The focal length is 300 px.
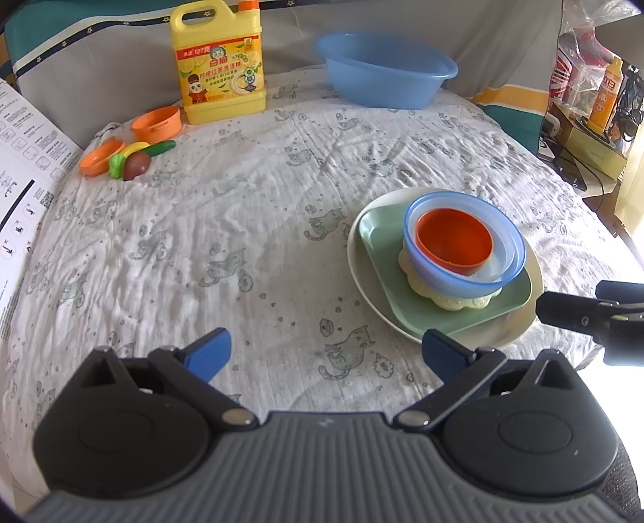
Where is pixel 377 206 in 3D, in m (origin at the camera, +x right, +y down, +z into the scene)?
(0.051, -0.051, 0.288)

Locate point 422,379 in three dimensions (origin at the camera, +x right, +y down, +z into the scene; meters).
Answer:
(0.070, 0.087, 0.194)

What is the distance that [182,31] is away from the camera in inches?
12.89

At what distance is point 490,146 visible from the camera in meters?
0.424

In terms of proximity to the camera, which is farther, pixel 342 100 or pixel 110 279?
pixel 342 100

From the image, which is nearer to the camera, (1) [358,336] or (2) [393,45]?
(1) [358,336]

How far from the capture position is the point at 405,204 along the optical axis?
0.292 meters

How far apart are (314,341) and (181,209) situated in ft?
0.713

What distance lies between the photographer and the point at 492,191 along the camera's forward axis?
33.1 cm

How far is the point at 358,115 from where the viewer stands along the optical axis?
0.458m

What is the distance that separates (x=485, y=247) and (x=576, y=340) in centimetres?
13.0

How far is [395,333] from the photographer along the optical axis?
219mm

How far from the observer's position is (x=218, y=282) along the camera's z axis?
248 mm

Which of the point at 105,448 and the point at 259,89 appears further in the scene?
the point at 259,89

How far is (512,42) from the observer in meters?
0.462

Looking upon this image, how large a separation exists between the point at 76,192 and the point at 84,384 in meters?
0.463

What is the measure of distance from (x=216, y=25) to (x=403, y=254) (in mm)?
436

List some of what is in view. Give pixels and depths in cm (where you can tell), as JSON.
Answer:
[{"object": "pale yellow flower-shaped dish", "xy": [463, 302], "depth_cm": 21.8}, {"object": "round cream plate", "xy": [519, 326], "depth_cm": 19.8}, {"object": "square green plate", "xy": [382, 241], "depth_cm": 27.2}, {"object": "yellow detergent jug", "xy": [219, 60], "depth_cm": 38.2}, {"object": "large blue basin", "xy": [382, 73], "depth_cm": 39.6}, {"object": "printed sheet", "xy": [24, 161]}]
